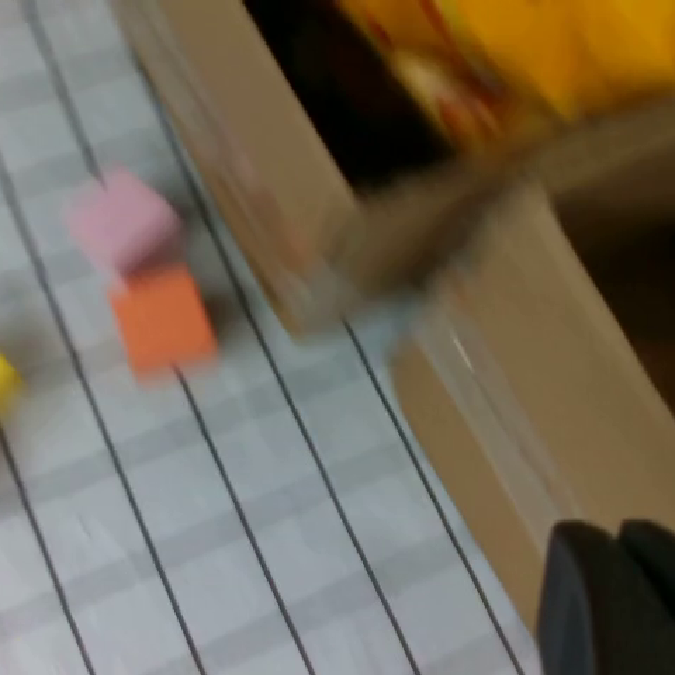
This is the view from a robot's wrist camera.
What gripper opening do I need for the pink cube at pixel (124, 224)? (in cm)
4.1 centimetres
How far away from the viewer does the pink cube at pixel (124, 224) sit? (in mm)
358 millimetres
